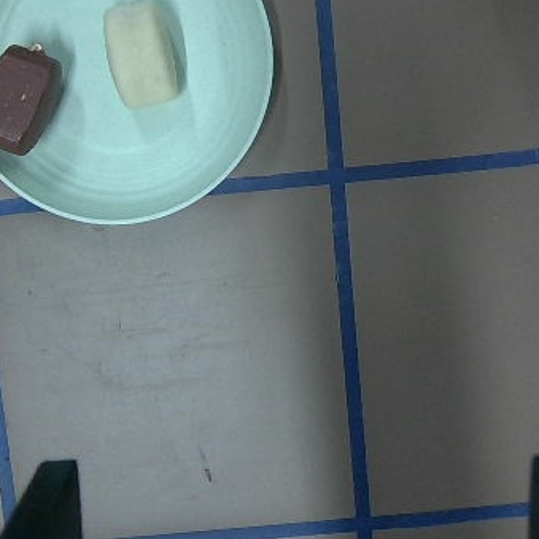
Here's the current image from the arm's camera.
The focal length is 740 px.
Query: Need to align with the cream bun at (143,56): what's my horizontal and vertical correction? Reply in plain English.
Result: In its own frame, the gripper should go toward the cream bun at (143,56) by 0.071 metres left and 0.119 metres up.
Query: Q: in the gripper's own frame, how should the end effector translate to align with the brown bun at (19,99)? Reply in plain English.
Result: The sideways and vertical offset from the gripper's axis to the brown bun at (19,99) is 0.144 metres left and 0.094 metres up.
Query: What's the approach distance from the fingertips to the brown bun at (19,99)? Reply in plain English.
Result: Projected onto the approach axis, the distance from the fingertips to the brown bun at (19,99) comes to 0.286 metres.
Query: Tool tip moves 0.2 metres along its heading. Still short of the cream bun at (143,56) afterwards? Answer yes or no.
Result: yes
